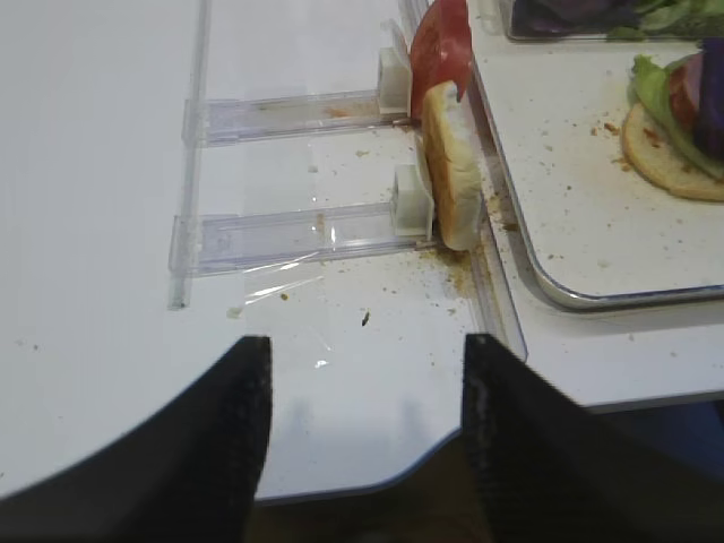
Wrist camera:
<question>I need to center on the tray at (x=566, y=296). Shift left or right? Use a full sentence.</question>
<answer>To reach the tray at (x=566, y=296), the hand has to go right.</answer>
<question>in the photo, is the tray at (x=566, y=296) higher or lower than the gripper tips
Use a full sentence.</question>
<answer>The tray at (x=566, y=296) is higher in the photo.</answer>
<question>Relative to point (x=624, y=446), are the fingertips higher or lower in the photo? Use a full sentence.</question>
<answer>The fingertips are higher in the photo.</answer>
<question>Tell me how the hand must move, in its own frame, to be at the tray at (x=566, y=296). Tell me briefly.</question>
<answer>It's 10.7cm to the right, 6.2cm down and 15.9cm forward.</answer>
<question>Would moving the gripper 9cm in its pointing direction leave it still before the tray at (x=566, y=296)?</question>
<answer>yes</answer>
